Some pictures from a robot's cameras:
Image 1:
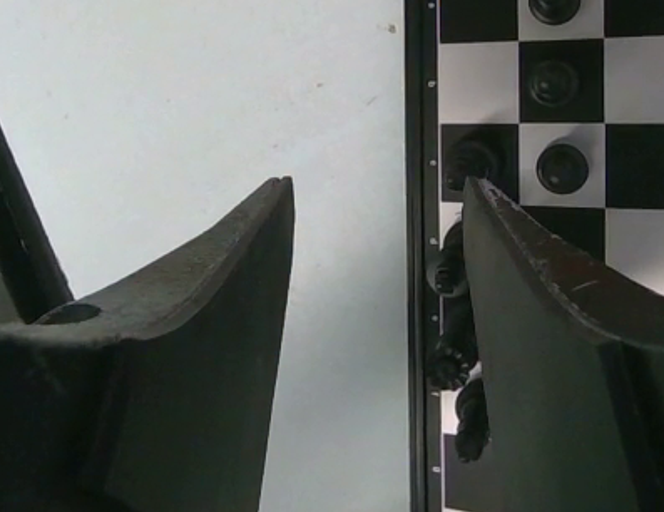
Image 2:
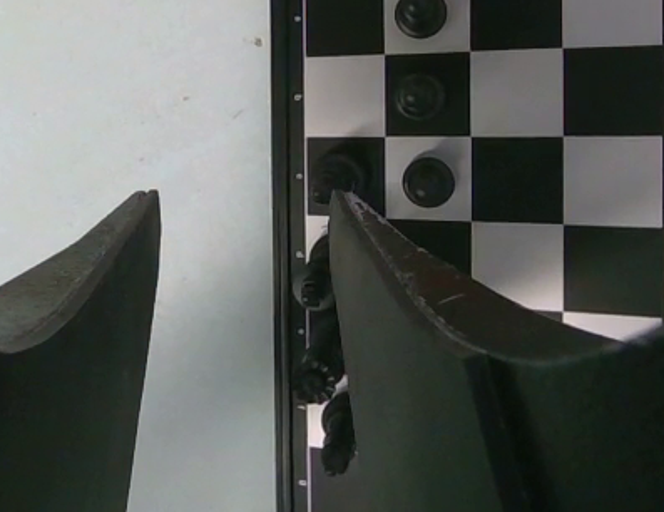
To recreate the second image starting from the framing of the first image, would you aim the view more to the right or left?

right

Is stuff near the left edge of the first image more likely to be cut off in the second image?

yes

